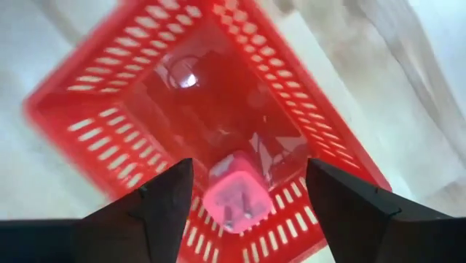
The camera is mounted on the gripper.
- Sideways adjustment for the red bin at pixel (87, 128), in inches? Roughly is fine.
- 4 inches left
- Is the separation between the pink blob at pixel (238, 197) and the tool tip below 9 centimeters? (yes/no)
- Yes
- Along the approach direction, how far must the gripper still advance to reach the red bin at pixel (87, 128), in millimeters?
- 26 millimeters
